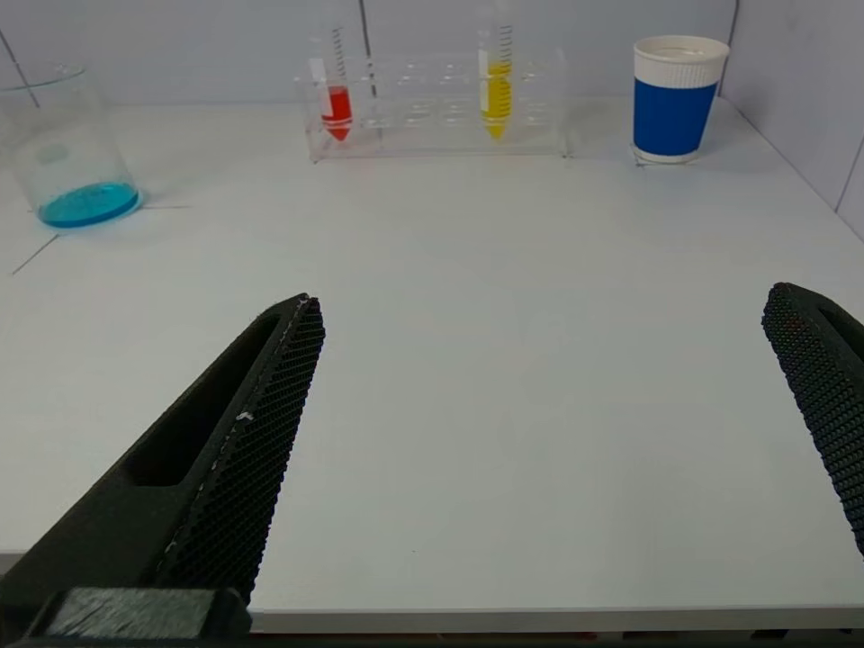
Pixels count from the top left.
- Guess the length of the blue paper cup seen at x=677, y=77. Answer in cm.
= 11.0
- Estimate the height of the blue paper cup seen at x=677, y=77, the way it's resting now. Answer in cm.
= 9.1
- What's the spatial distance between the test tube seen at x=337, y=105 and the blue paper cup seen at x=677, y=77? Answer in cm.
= 29.2
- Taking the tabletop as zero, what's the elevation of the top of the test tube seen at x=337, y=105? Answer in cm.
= 10.5
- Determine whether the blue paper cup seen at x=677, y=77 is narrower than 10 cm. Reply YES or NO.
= YES
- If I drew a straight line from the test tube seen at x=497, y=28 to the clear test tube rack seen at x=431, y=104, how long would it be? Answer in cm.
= 15.1
